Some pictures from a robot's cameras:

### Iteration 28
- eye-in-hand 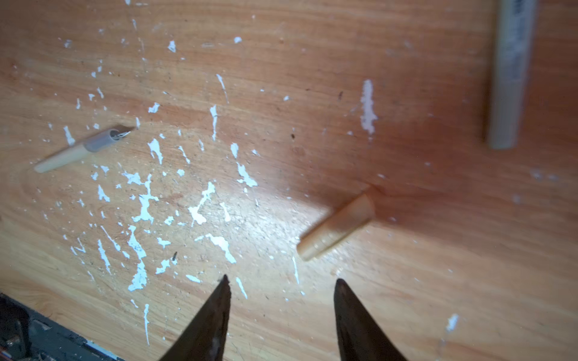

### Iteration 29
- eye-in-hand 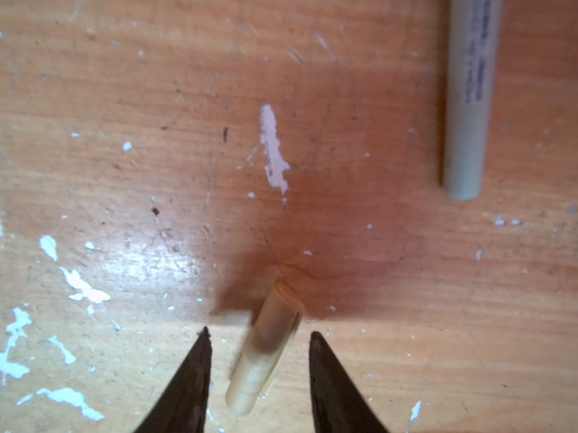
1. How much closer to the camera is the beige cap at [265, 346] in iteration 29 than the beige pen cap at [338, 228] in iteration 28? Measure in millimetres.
34 millimeters
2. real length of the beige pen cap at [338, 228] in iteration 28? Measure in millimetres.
60 millimeters
